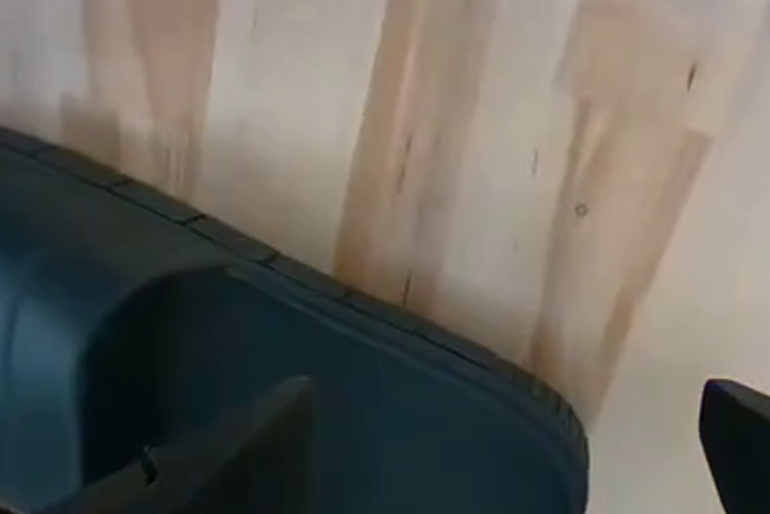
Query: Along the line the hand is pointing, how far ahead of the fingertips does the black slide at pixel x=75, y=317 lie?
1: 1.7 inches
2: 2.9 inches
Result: 1
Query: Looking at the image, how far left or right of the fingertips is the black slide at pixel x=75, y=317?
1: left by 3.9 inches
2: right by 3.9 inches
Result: 1
